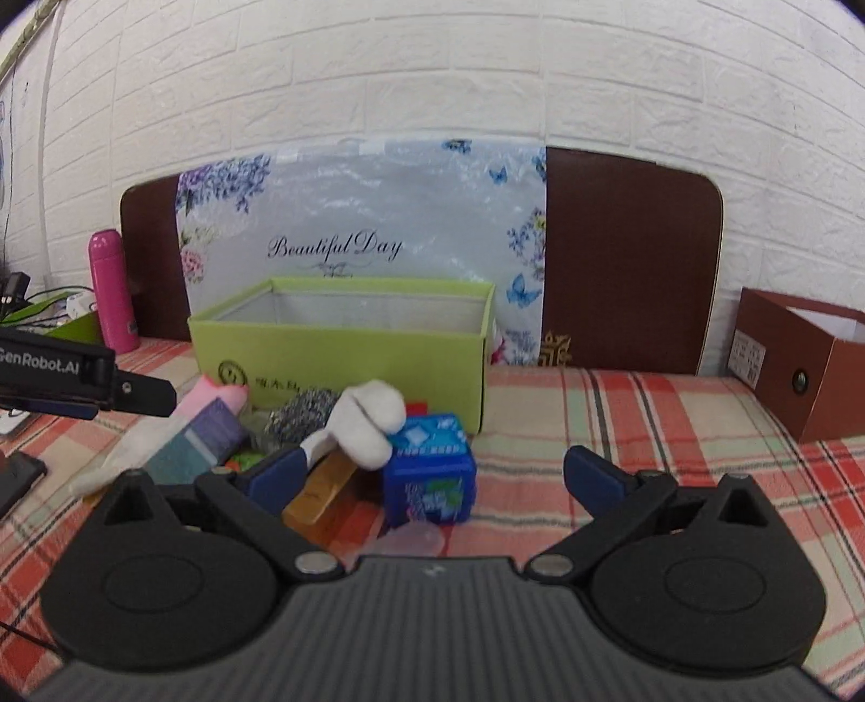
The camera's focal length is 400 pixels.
Input: Measured horizontally, which is nearer the right border of the photo: the steel scourer or the blue pack?
Output: the blue pack
Input: Picture this frame reflected across its vertical center line. On which side of the blue pack, left or right, does the steel scourer land?
Output: right
